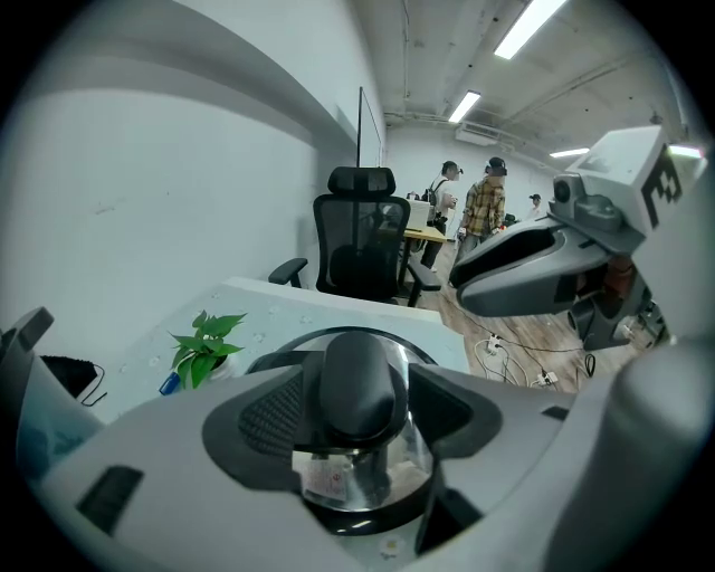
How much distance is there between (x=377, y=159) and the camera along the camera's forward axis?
1624 mm

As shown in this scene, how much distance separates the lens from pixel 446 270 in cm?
256.2

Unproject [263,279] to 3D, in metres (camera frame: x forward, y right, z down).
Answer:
(0.712, -0.425, -0.019)

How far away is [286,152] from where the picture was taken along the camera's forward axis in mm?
686

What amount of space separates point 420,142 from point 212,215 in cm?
509.5

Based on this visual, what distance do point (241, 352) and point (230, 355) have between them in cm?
6.4

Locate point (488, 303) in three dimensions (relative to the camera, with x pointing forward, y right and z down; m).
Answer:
(0.088, 0.082, 0.012)

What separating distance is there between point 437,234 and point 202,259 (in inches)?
66.23

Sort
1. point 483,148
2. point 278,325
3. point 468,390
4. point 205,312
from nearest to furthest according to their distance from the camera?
point 468,390
point 205,312
point 278,325
point 483,148

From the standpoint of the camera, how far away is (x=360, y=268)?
92.7 cm

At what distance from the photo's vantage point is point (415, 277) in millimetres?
616

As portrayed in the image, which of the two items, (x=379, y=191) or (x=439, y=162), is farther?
(x=439, y=162)

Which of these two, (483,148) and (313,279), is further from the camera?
(483,148)

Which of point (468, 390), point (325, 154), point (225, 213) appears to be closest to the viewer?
point (468, 390)

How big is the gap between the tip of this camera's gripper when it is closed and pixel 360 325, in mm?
203

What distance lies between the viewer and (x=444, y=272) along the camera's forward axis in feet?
8.307

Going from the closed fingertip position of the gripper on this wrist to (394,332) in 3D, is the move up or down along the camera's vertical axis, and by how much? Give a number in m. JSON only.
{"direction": "down", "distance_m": 0.035}

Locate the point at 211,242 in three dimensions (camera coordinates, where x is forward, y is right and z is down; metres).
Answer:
(0.436, -0.464, -0.132)

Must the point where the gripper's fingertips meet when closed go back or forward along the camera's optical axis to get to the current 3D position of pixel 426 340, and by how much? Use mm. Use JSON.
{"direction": "forward", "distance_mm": 171}

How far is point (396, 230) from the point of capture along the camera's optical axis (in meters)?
0.863

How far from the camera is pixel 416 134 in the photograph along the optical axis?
3.412 meters

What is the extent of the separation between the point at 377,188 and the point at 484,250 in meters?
0.847

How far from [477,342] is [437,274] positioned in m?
1.395

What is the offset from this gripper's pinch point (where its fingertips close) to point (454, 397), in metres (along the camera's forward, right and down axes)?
(-0.049, 0.036, -0.003)

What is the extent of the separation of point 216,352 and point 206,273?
0.436 meters

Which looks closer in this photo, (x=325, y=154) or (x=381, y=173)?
(x=381, y=173)

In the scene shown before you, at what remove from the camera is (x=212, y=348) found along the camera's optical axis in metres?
0.152
